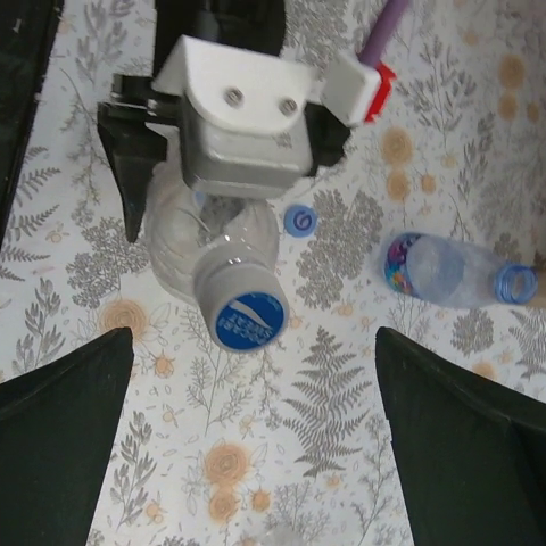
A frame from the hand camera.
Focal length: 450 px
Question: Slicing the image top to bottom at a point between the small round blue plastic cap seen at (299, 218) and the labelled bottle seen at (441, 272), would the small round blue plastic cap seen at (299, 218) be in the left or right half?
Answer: Left.

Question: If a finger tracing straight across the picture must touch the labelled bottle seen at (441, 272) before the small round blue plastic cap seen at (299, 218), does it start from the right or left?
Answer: Right.

